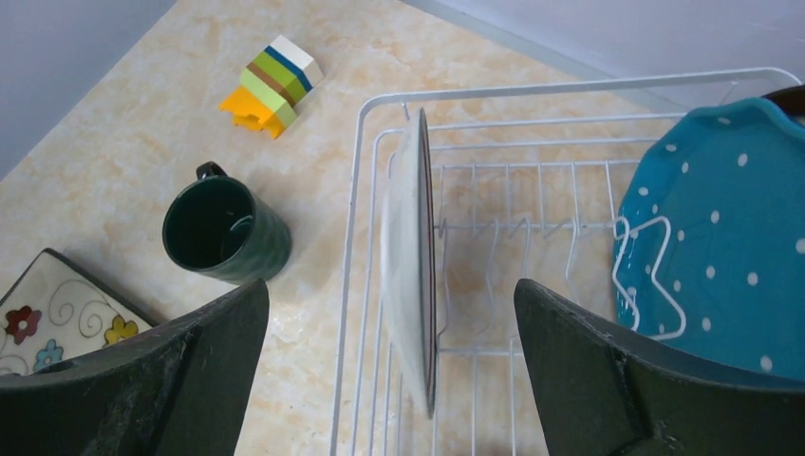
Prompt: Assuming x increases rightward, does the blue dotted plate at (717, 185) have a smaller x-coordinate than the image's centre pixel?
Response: no

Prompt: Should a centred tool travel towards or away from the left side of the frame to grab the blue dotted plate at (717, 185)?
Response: away from

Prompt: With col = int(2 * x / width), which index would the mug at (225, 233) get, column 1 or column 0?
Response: column 0

